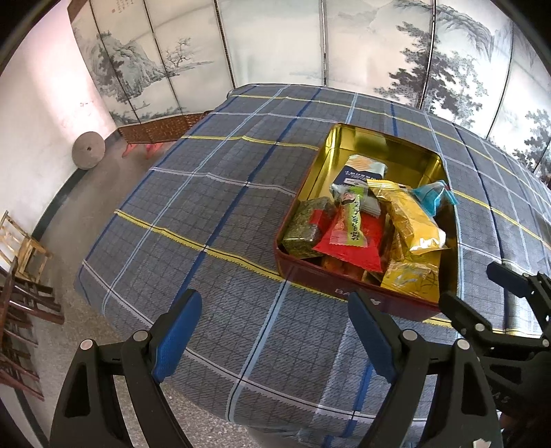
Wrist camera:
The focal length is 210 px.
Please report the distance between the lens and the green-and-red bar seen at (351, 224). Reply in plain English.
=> The camera is 6.9 inches from the green-and-red bar seen at (351, 224).
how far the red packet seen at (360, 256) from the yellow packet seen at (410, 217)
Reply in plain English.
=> Around 2.5 inches.
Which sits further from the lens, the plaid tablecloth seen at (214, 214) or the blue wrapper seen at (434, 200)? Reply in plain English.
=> The plaid tablecloth sits farther back.
